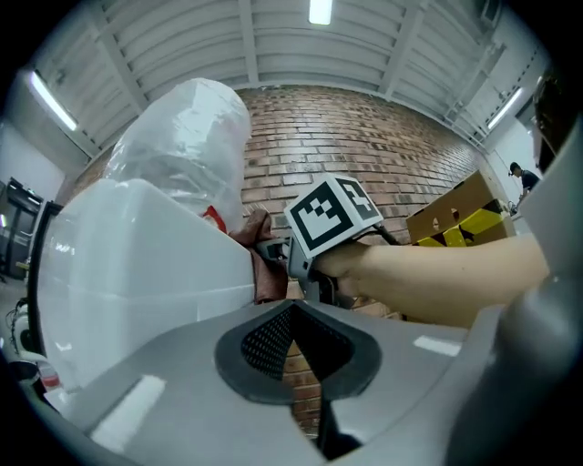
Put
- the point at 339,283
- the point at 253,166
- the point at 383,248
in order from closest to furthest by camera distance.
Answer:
the point at 383,248 → the point at 339,283 → the point at 253,166

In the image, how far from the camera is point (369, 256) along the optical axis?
13.2cm

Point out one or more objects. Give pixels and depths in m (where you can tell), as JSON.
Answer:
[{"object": "dispenser", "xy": [137, 245]}, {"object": "cloth", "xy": [255, 236], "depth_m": 0.226}]

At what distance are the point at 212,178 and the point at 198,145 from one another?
0.054 meters

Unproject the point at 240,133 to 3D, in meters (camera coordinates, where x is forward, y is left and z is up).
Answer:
(0.266, 0.113, 0.228)

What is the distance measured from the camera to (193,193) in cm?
15.0

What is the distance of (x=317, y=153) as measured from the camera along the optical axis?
603 millimetres

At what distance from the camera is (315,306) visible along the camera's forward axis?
3.71 inches

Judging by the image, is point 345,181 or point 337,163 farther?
point 337,163

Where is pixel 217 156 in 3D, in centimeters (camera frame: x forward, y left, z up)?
(17.9, 11.0, 11.6)

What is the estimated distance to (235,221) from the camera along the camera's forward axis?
23.7cm

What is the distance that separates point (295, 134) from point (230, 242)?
0.752 m

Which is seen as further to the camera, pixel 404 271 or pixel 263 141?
pixel 263 141

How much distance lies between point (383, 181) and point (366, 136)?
35.9 centimetres

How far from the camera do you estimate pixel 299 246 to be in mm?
150

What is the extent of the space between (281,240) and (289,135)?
703 millimetres

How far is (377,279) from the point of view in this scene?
12.3 cm

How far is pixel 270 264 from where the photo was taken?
0.727 ft
